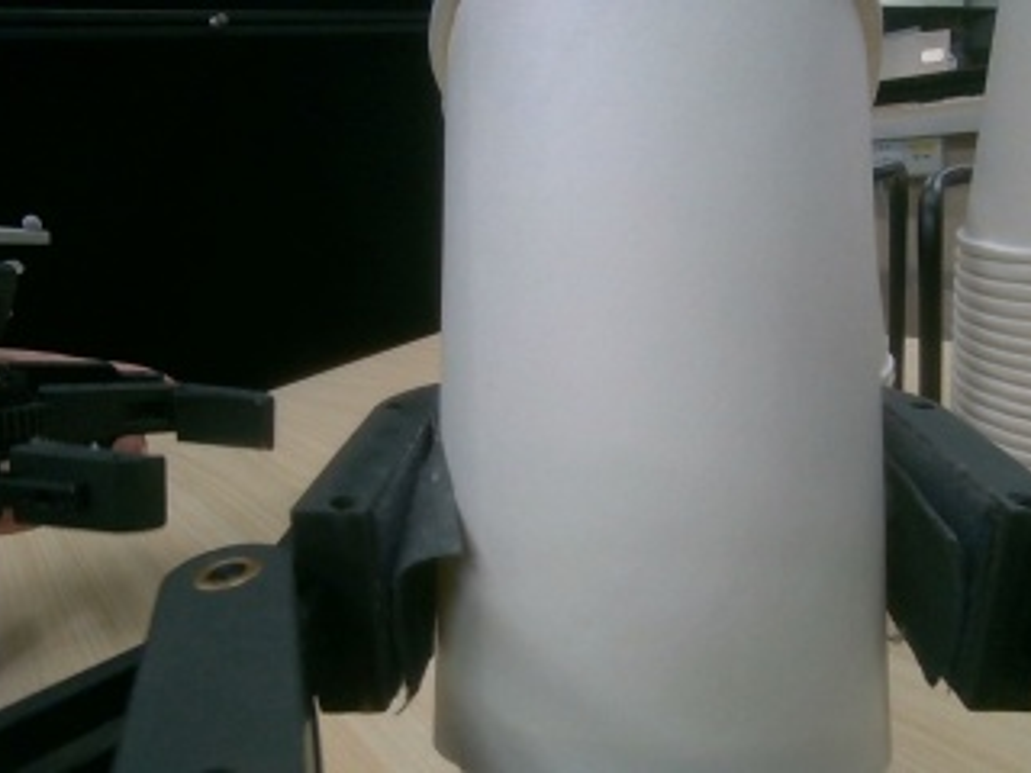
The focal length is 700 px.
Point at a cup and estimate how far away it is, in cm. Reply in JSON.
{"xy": [665, 388], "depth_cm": 6.8}
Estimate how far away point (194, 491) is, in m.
0.39
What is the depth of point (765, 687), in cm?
6.9
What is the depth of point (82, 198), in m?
1.04
